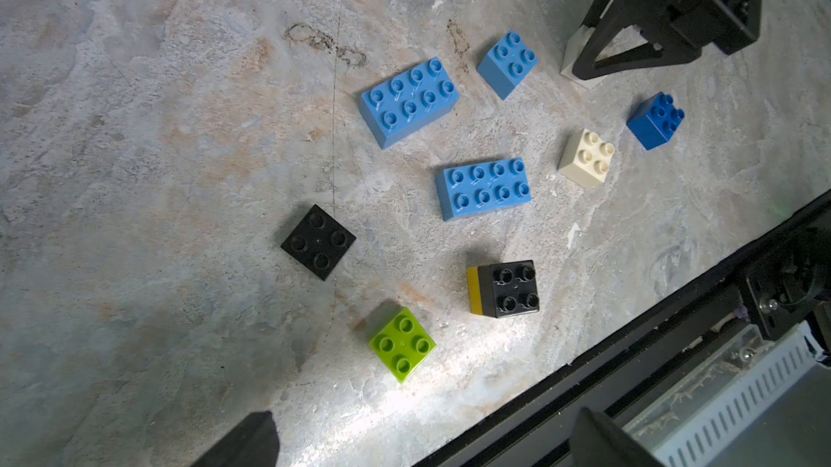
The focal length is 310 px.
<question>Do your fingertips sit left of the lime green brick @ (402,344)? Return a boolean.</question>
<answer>False</answer>
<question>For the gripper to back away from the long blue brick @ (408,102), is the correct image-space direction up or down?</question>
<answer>Down.</answer>
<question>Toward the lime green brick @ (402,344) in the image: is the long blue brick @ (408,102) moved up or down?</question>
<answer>Down.</answer>
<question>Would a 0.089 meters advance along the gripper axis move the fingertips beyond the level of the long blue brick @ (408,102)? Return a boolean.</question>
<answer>False</answer>
